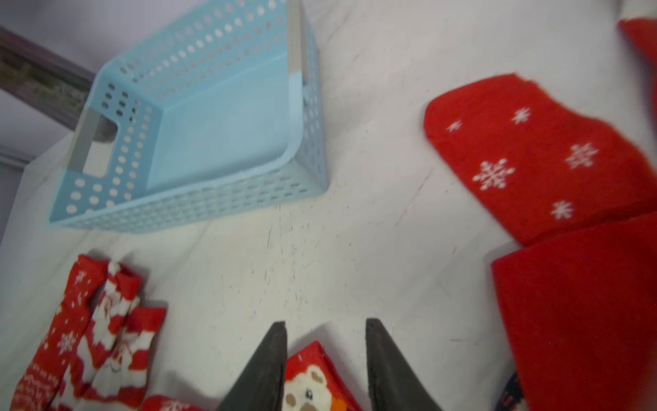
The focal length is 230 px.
the snowflake sock at (546, 164) L/R of the fingertips	right
fingertip line-up move for the blue basket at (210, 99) (cm; use signs: + is right and down)	(-16.6, -6.3)
the blue basket forward separation from fingertips along the gripper's pointing direction (cm)	29.3
the snowflake sock at (546, 164) vert. offset from the gripper's centerline, wrist cam (cm; positive means down)	-3.8
